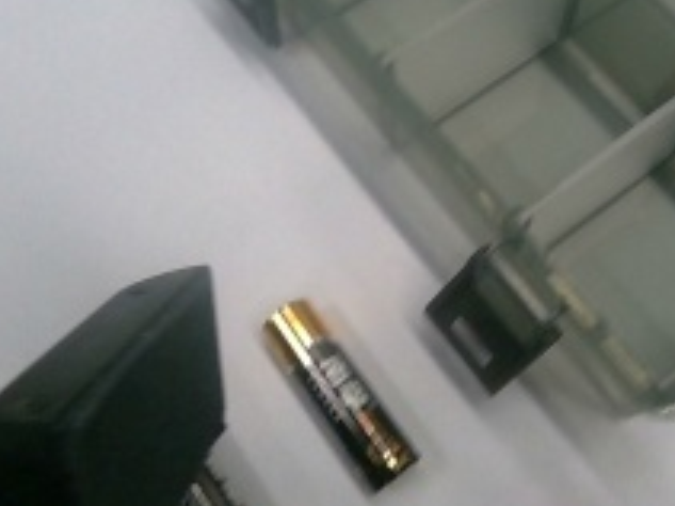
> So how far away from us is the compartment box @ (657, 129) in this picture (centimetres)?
~15.0 centimetres
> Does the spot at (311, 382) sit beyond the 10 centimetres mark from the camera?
yep
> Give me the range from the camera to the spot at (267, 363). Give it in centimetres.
~18.2 centimetres
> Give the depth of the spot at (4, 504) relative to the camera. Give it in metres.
~0.068 metres
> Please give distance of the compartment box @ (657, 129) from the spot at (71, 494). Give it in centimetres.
~13.7 centimetres
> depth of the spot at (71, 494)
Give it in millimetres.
~67 millimetres
